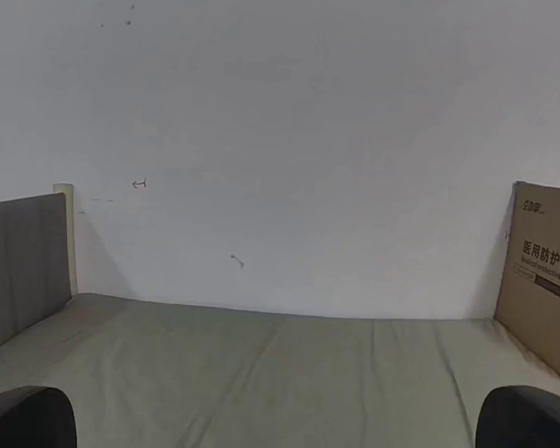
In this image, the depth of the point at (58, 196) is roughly 101 cm.
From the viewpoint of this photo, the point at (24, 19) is 100 cm away.
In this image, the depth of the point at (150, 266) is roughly 113 cm.
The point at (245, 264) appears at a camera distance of 111 cm.
